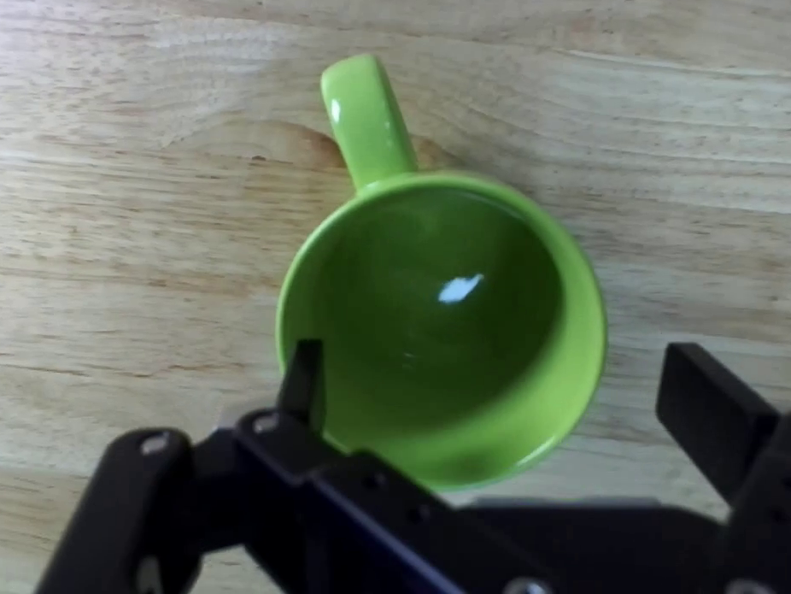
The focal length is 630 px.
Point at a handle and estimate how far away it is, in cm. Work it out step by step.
Pixel: (358, 92)
Endpoints: (333, 132), (398, 108)
Size in pixels = √((398 - 333)² + (132 - 108)²) = 69 px
Real size ≈ 2.0 cm
Distance = focal length × real size / size in pixels = 630 × 2.0 / 69 = 18.3 cm
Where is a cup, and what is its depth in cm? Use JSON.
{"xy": [441, 287], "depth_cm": 24.5}
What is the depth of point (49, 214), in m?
0.260
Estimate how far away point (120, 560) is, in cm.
8.3
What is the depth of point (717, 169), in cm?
23.5
